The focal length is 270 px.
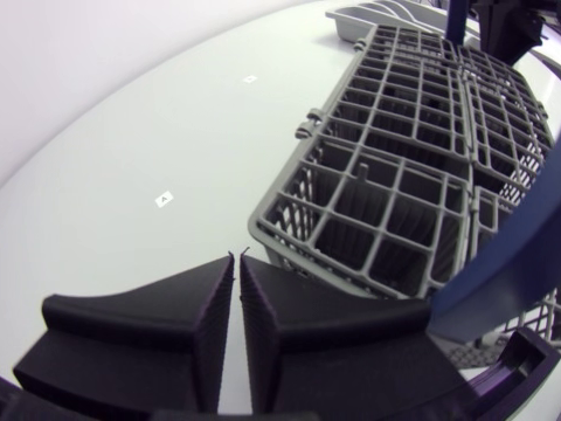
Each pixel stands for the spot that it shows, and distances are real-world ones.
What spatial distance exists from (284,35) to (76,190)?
1.581ft

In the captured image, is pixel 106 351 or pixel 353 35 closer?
pixel 106 351

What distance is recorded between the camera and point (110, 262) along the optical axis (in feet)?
0.717

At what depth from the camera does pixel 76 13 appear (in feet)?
0.915

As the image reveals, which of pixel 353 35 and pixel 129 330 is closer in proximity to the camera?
pixel 129 330

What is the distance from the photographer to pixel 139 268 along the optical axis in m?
0.214

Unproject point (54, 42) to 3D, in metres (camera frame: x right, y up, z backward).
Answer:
(-0.412, 0.316, -0.282)

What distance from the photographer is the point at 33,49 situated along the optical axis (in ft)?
0.839

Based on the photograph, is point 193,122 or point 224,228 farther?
point 193,122

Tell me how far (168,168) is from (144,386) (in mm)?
282

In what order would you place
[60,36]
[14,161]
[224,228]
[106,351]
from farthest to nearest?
[14,161] → [60,36] → [224,228] → [106,351]

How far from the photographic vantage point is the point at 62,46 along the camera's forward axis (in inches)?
11.85

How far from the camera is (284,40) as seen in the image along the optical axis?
448 mm

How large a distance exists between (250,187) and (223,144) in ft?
0.248

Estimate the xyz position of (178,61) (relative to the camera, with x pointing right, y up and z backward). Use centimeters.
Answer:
(-20.5, 31.3, -46.1)

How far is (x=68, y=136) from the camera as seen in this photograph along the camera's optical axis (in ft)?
1.225

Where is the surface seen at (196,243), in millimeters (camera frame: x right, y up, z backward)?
(-73, -30, -223)

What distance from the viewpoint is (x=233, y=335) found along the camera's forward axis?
178 millimetres

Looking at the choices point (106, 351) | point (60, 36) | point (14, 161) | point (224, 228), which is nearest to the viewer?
point (106, 351)

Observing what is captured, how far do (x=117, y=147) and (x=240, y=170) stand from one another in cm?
20.4

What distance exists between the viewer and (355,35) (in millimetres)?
388

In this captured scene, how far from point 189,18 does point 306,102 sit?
408 millimetres

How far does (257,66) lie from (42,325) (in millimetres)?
480
